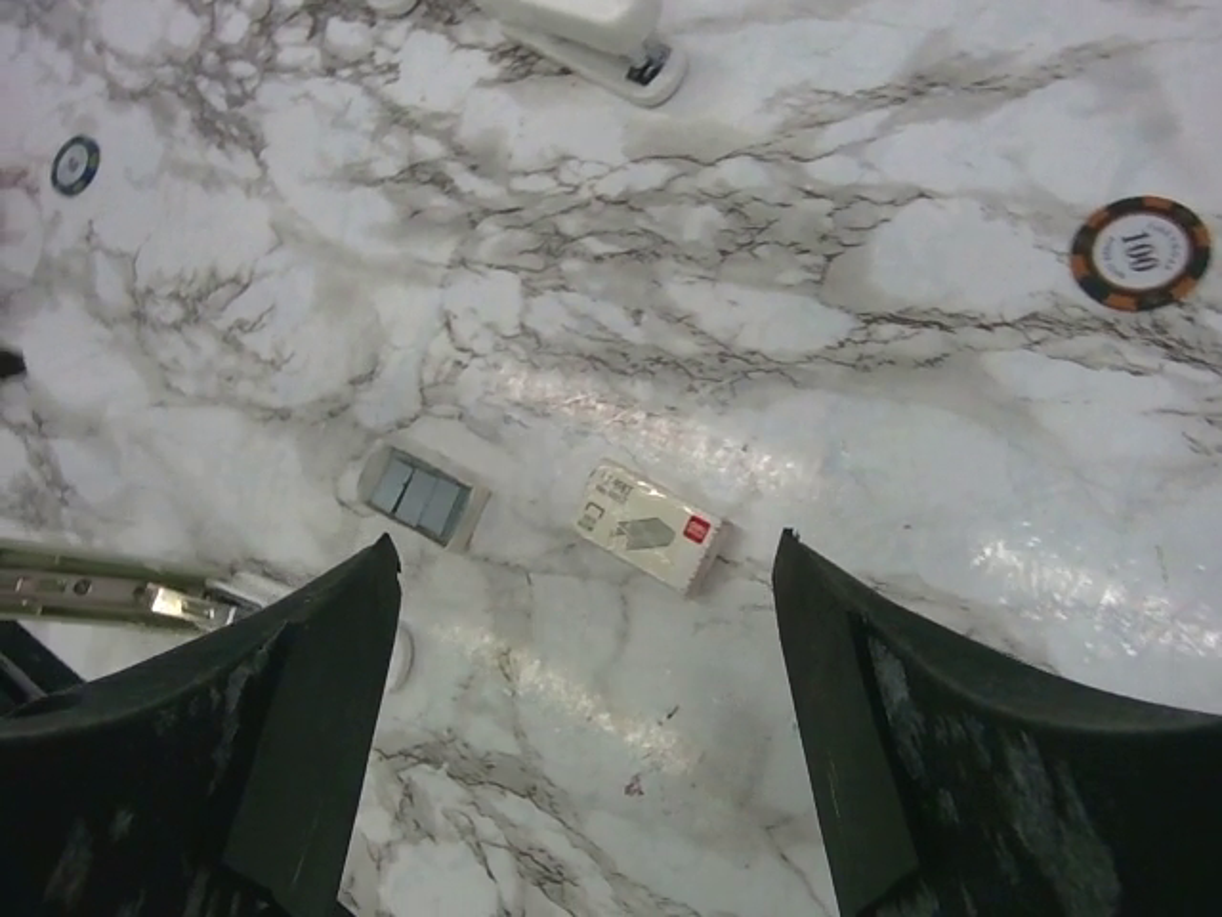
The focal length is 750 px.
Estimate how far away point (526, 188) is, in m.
0.34
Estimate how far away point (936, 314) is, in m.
0.27
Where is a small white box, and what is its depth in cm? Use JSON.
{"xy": [631, 516], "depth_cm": 27.8}
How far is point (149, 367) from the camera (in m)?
0.41
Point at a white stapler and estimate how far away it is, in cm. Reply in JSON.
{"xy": [604, 39], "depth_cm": 29.0}
